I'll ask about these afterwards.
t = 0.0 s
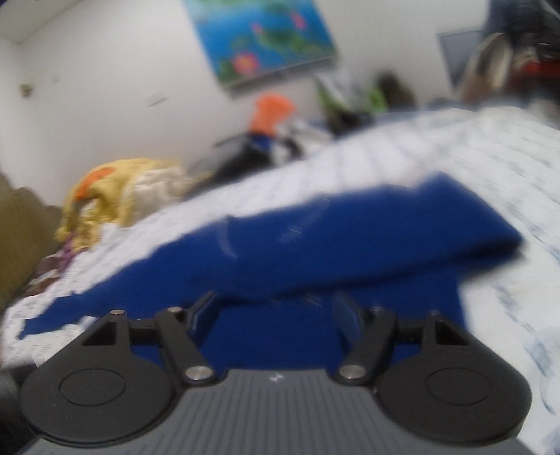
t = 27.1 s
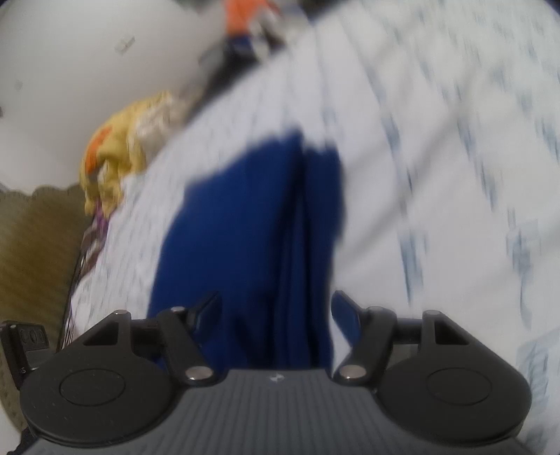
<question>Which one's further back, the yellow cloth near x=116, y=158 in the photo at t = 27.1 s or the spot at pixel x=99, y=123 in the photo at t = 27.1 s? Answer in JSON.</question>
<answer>{"result": "spot at pixel x=99, y=123 in the photo at t = 27.1 s"}</answer>
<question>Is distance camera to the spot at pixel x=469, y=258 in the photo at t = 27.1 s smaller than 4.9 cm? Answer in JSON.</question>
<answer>{"result": false}</answer>
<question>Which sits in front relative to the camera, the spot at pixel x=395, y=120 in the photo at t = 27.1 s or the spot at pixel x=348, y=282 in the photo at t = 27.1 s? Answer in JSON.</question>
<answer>{"result": "spot at pixel x=348, y=282 in the photo at t = 27.1 s"}</answer>
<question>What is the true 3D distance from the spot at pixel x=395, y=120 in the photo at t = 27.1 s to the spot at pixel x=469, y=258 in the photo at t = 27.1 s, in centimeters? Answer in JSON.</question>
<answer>{"result_cm": 14}</answer>
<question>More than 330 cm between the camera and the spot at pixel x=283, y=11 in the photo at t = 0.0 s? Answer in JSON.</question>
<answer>{"result": false}</answer>
